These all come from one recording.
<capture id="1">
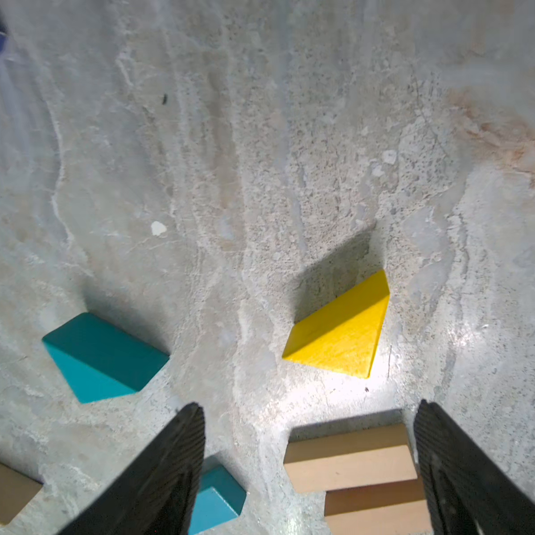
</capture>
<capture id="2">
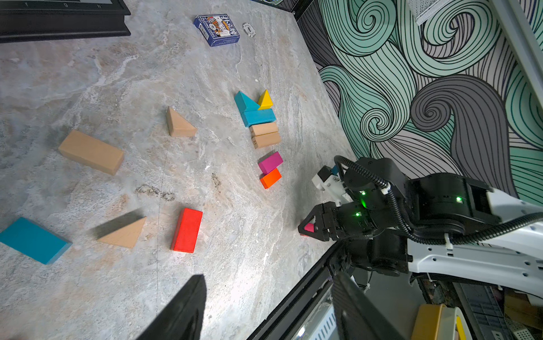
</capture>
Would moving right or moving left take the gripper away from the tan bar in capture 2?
right
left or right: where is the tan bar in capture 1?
right
